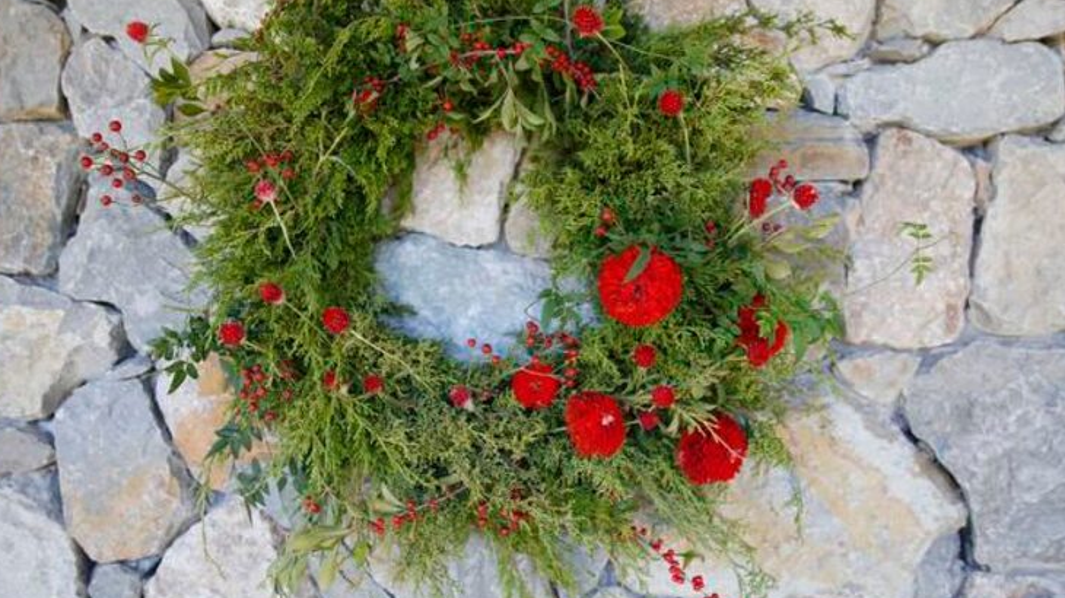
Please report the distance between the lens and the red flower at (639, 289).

About 82.0 centimeters.

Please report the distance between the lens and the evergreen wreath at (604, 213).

About 88.3 centimeters.

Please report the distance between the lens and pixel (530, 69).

About 90.6 centimeters.

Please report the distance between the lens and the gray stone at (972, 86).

About 92.8 centimeters.

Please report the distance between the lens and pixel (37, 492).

About 110.7 centimeters.

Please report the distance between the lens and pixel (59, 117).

About 107.4 centimeters.

